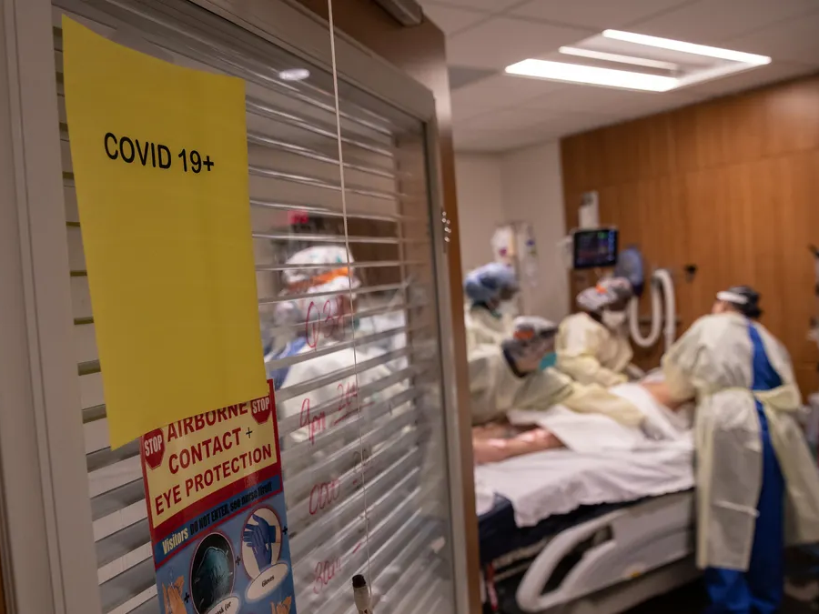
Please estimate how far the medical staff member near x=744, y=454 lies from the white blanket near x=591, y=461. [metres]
0.78 m

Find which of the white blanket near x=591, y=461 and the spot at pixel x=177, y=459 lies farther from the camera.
the white blanket near x=591, y=461

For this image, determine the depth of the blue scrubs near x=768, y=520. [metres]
3.79 m

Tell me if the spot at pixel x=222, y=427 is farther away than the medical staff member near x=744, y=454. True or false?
false

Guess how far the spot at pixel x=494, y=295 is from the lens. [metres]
4.80 m

